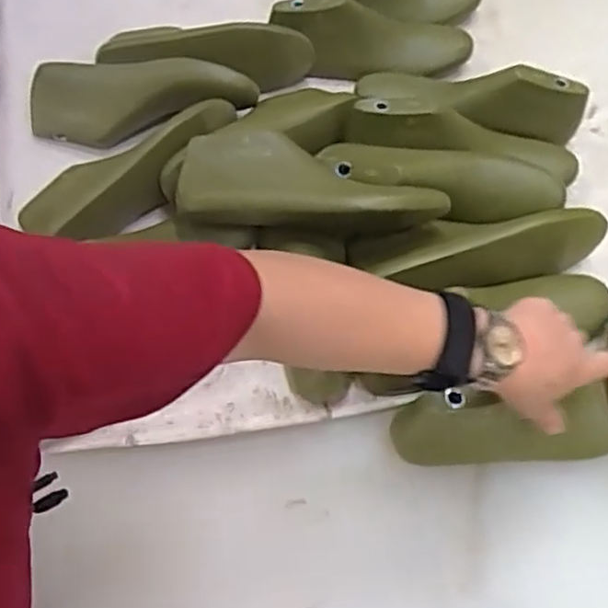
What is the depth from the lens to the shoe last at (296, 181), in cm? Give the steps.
Opposite edges: (176, 181), (451, 202)
Physical size across the view ≈ 26.0 cm
Apparent size = sqrt((451 - 176)^2 + (202 - 181)^2) = 276 px
Focal length ≈ 700 px
Distance from the camera = focal length * physical size / apparent size = 700 * 26.0 / 276 = 65.9 cm
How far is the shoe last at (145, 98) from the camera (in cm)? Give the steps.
Opposite edges: (30, 105), (258, 99)
Physical size across the view ≈ 24.8 cm
Apparent size = sqrt((258 - 30)^2 + (105 - 99)^2) = 228 px
Distance from the camera = focal length * physical size / apparent size = 700 * 24.8 / 228 = 76.1 cm
